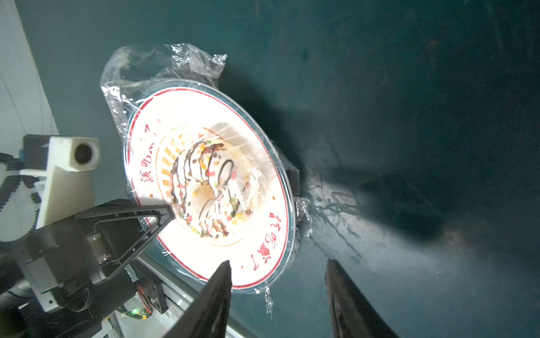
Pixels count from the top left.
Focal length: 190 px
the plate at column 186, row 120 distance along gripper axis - 0.082 m
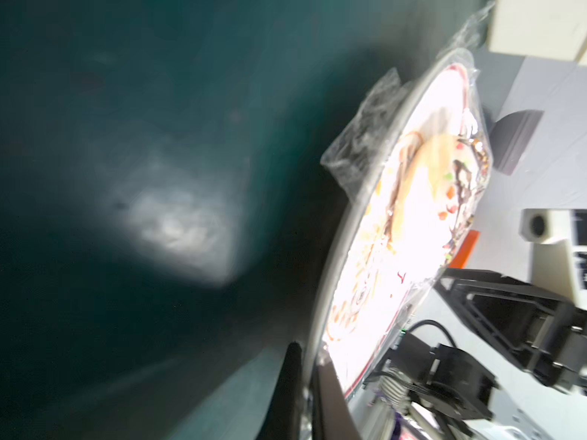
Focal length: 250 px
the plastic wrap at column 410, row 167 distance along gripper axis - 0.048 m
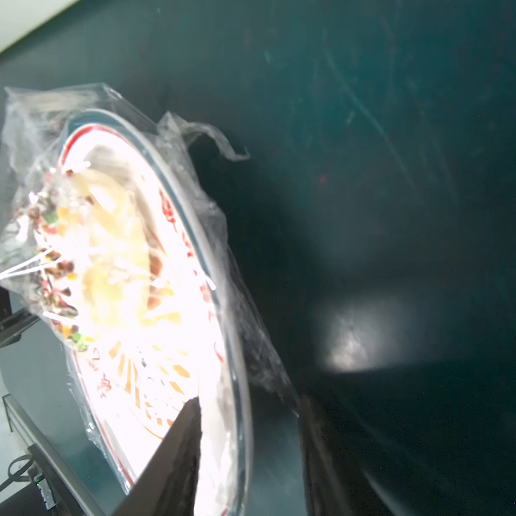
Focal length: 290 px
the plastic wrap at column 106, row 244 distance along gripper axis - 0.036 m
